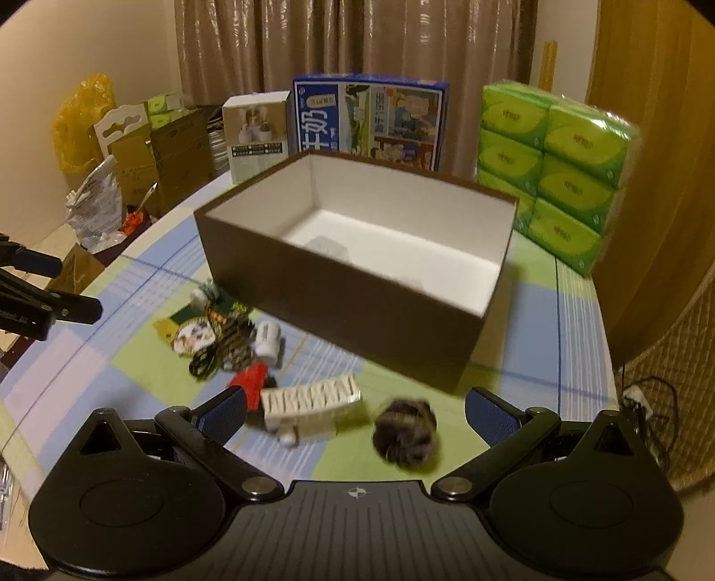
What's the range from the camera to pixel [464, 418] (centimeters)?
30.3 cm
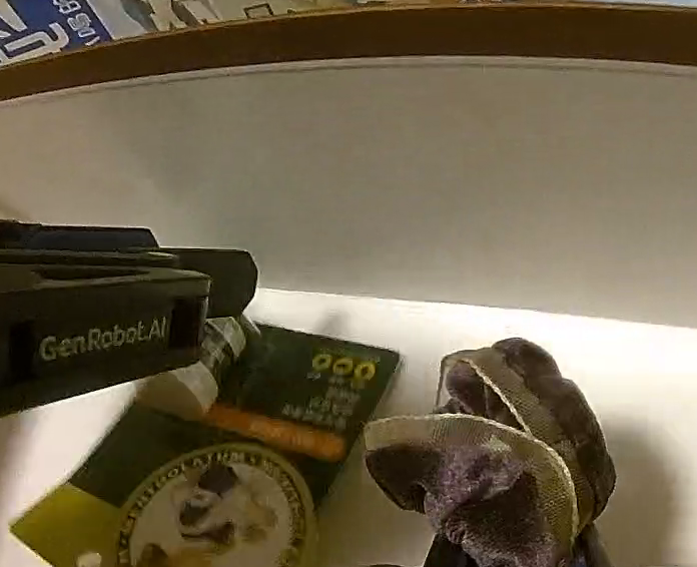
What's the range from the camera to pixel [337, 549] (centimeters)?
20.7 cm
